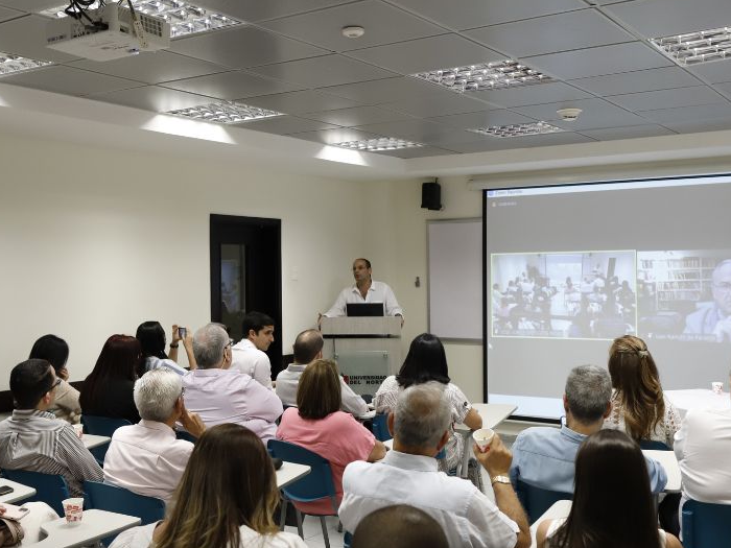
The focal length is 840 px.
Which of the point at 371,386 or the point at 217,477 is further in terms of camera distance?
the point at 371,386

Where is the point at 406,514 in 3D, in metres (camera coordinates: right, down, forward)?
(0.08, 0.48, 1.67)

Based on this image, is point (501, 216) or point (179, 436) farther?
point (501, 216)

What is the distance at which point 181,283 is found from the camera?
7.62 m

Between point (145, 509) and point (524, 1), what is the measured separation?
2673 mm

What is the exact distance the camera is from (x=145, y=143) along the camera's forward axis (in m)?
6.70

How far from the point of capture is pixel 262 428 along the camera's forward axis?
15.8 feet

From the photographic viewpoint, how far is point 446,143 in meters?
7.90

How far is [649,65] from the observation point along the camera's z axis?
495cm

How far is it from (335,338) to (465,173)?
2384 millimetres

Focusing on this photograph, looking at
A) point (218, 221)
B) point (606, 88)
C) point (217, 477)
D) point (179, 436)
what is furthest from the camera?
point (218, 221)

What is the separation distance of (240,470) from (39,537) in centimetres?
105

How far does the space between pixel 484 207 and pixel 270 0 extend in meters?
5.97

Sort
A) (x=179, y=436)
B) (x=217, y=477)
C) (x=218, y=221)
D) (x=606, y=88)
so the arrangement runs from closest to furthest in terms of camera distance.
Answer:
(x=217, y=477)
(x=179, y=436)
(x=606, y=88)
(x=218, y=221)

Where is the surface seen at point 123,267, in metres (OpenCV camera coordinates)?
(-2.06, -0.05, 7.07)

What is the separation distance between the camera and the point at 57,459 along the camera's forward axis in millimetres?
3583

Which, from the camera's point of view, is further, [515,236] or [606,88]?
[515,236]

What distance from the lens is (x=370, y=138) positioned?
24.9ft

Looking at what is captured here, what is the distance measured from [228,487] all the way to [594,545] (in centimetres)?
91

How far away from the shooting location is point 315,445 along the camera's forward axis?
4210 mm

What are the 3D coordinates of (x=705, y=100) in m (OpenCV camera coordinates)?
(2.43, -1.24, 6.06)

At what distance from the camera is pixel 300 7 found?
148 inches

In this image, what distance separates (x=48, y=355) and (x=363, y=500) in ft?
10.4
